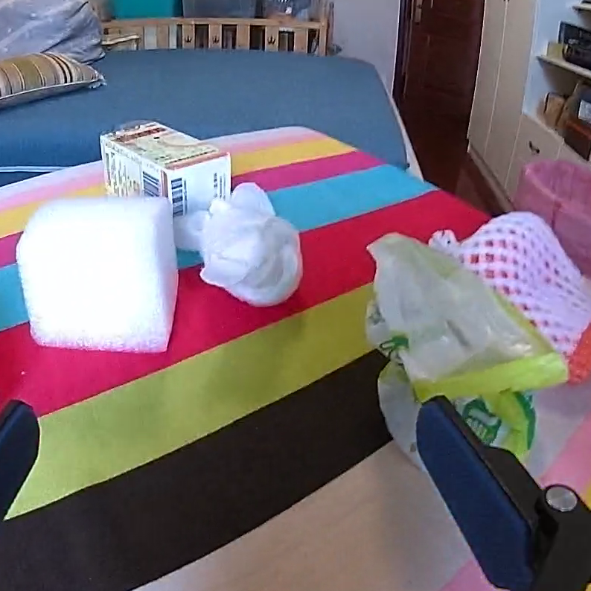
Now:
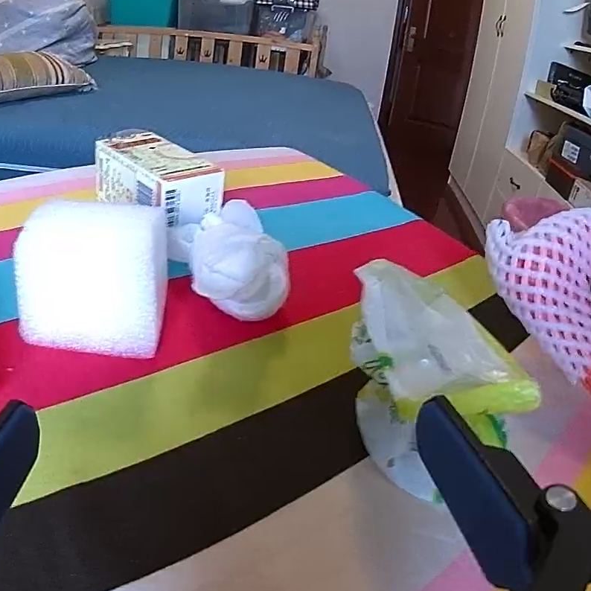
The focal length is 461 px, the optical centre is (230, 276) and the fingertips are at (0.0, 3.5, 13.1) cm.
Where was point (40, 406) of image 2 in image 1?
[52, 407]
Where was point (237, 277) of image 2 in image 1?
[246, 262]
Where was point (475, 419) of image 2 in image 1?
[498, 398]
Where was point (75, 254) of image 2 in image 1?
[83, 248]
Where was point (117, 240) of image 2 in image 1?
[120, 234]
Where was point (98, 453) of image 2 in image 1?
[111, 453]
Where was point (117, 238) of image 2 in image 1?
[120, 232]
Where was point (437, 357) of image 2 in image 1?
[457, 333]
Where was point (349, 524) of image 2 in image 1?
[370, 514]
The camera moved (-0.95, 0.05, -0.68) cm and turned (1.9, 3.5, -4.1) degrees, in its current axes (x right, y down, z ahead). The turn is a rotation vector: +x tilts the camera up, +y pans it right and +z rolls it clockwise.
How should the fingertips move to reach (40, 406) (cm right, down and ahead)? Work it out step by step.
In image 1: (52, 407)
Lens distortion: large, but it has little effect on this depth
Corrected for the turn = (52, 407) rotated by (-1.9, -3.5, 4.1) degrees = (7, 413)
Parallax in x = 7 − 40 = -33 px
Pixels from centre = 7 − 230 = -223 px
Depth = (focal length × move right − pixels from centre × move ahead) ÷ parallax = (461 × (-0.95) − (-223) × (-0.68)) ÷ (-33) = (-437.95 − 151.64) ÷ (-33) = -589.59 ÷ (-33) = 17.9 cm
Right of the camera ≈ -8.1 cm
Down from the camera ≈ 5.5 cm
From the fingertips = (right, down, depth) − fingertips = (-8.1, 5.5, 17.9) − (0.0, 3.5, 13.1) = (-8.1, 2.0, 4.8) cm
Would the fingertips close on that exact spot? no
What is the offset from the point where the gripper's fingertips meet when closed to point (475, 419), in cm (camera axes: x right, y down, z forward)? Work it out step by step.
In image 1: (498, 398)
Lens distortion: too large to triangulate
Estimated depth ≈ 14.4 cm
Right of the camera ≈ 8.9 cm
Down from the camera ≈ 5.2 cm
From the fingertips = (right, down, depth) − fingertips = (8.9, 5.2, 14.4) − (0.0, 3.5, 13.1) = (8.9, 1.7, 1.3) cm
Would the fingertips close on that exact spot? no
